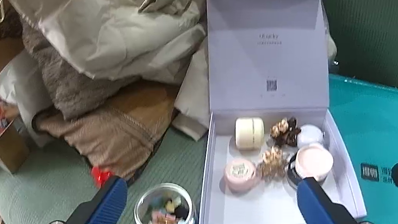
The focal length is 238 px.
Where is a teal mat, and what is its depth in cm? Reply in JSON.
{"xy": [394, 133], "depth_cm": 39.6}
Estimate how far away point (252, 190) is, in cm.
34.8
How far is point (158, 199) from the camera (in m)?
0.299
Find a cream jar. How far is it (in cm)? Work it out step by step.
Location: (249, 132)
Opposite edges: (249, 117), (249, 150)
Apparent size = 150 - 117 = 33 px
Physical size: about 5.5 cm
Distance from the camera = focal length * physical size / apparent size = 238 * 5.5 / 33 = 39.7 cm
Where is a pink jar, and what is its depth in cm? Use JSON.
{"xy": [240, 174], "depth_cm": 33.6}
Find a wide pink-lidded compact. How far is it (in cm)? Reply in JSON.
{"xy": [313, 165], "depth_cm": 31.2}
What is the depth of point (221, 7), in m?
0.404
